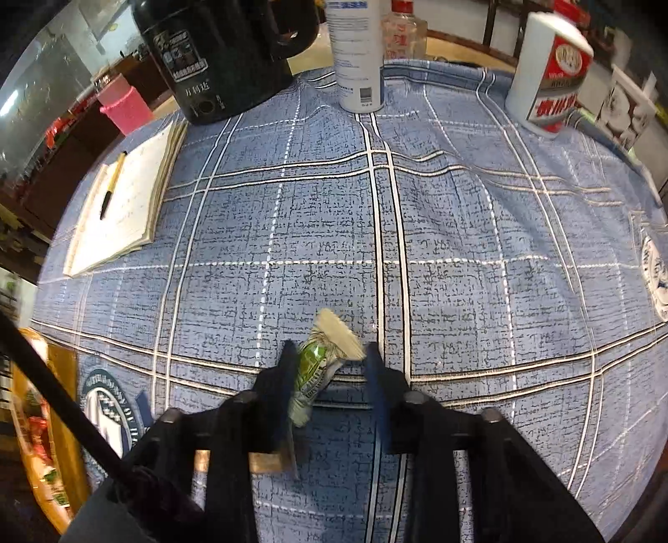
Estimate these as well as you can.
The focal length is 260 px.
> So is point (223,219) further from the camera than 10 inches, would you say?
no
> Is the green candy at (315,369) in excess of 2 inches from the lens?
yes
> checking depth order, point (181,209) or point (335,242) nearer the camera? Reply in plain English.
Between point (181,209) and point (335,242), the lens is nearest to point (335,242).
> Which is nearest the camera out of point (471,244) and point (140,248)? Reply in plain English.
Of point (471,244) and point (140,248), nearest the camera position is point (471,244).
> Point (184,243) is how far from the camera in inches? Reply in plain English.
The range from the camera to point (184,243) is 6.9 inches.
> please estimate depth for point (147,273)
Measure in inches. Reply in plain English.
From the look of it, point (147,273) is 6.8 inches from the camera.
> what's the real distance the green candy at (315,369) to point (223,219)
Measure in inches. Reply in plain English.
The actual distance between the green candy at (315,369) and point (223,219) is close to 5.1 inches.
